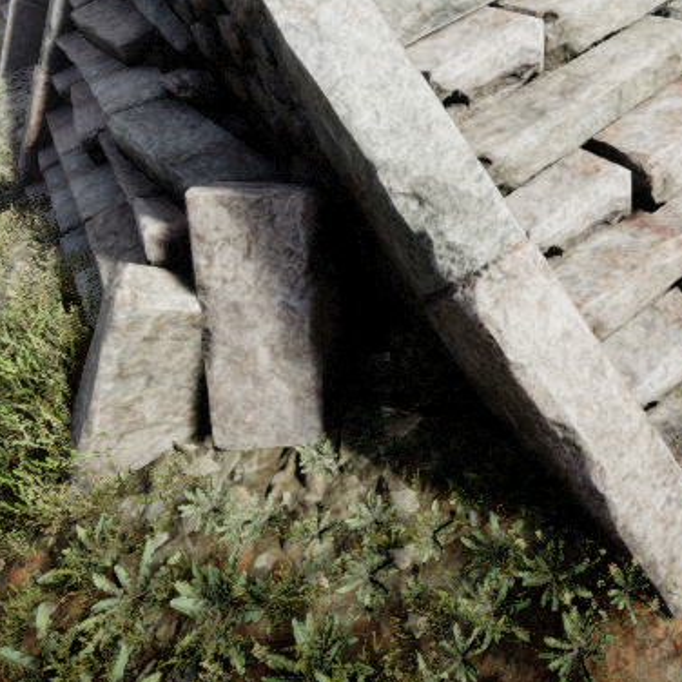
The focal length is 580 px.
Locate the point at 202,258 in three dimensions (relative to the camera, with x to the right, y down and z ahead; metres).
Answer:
(-0.54, -0.34, 2.40)

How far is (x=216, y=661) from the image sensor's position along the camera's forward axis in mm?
2028

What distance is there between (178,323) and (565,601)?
1747mm

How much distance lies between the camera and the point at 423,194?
5.78 feet

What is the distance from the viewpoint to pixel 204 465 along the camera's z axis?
105 inches

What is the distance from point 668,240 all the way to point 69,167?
148 inches

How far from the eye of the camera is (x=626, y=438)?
1761mm

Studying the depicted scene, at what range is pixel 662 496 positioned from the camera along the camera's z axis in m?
1.76

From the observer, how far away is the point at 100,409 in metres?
2.54

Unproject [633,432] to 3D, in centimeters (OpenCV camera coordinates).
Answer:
(94, 29, 176)

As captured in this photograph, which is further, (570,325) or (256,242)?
(256,242)

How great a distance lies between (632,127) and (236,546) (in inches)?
85.5

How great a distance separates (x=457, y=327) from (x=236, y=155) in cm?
156

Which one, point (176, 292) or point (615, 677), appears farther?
point (176, 292)

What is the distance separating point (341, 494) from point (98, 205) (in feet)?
7.57

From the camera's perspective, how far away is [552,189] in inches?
77.5

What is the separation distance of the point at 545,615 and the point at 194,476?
4.97 ft

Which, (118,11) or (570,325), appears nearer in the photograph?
(570,325)

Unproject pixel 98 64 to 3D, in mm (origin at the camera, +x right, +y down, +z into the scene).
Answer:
(-1555, -1823, 3924)

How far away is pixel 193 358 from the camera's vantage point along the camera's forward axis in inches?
102

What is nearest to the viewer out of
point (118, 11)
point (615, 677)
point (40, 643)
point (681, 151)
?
point (615, 677)

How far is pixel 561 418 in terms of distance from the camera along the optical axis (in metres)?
1.74

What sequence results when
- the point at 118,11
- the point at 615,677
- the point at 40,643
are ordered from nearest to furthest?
the point at 615,677, the point at 40,643, the point at 118,11
